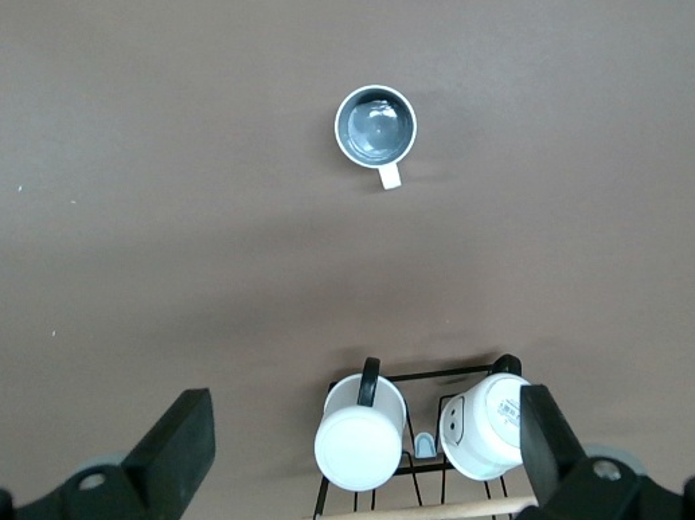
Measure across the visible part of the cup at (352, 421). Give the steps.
Actual size ~ 8.0 cm
Edge pixels: (324, 415), (402, 434)
Size in the image = sqrt((402 - 324)**2 + (434 - 415)**2) = 80 px
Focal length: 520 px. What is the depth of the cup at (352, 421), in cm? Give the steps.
Depth = focal length * actual size / size in the image = 520 * 8.0 / 80 = 52.0 cm
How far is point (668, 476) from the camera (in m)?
0.677
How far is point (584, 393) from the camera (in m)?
0.661
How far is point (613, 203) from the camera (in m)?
0.628
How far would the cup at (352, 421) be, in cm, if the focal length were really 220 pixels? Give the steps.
Depth = focal length * actual size / size in the image = 220 * 8.0 / 80 = 22.0 cm
